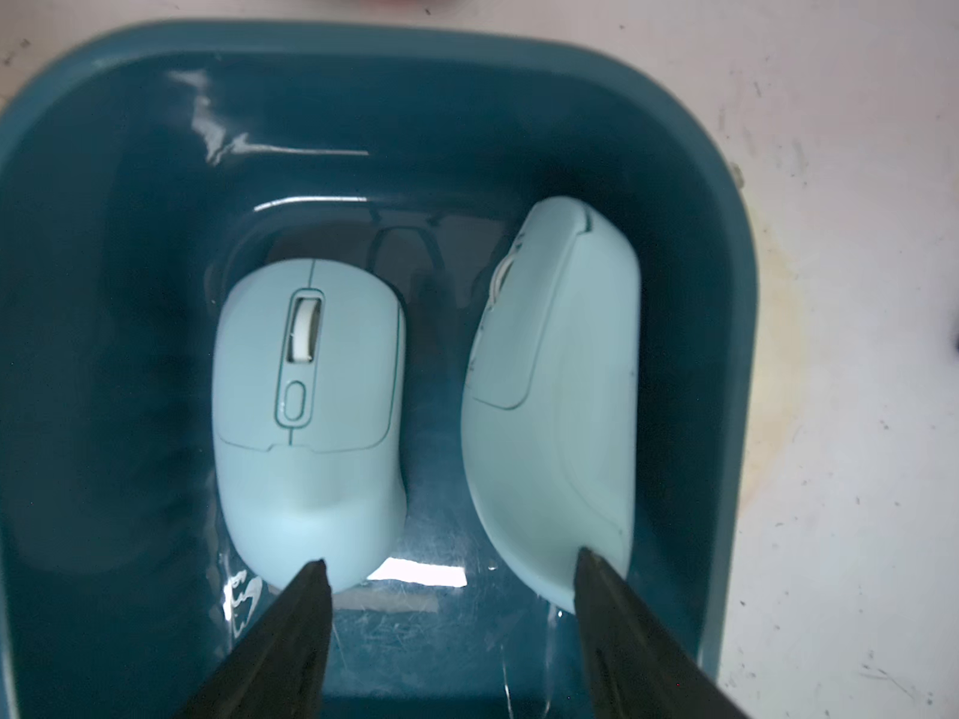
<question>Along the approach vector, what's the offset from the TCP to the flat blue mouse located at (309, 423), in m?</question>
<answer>0.029 metres</answer>
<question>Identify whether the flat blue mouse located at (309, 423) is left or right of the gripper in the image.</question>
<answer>Left</answer>
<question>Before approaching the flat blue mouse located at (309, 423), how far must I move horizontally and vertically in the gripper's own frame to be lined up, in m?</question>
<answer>Left by 0.039 metres, up by 0.023 metres</answer>
